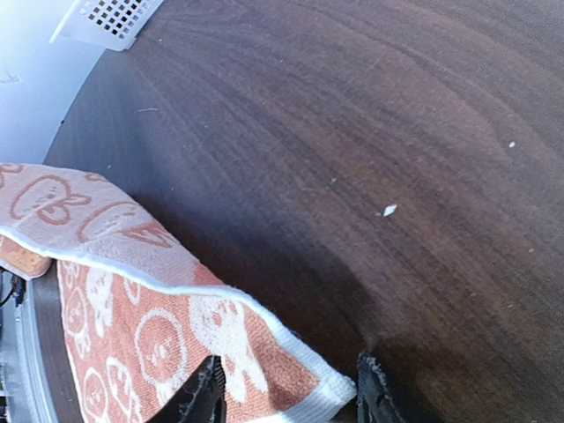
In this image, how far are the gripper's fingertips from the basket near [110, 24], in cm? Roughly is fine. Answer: Approx. 42 centimeters
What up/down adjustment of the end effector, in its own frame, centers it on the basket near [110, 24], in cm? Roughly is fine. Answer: Up 19 centimeters
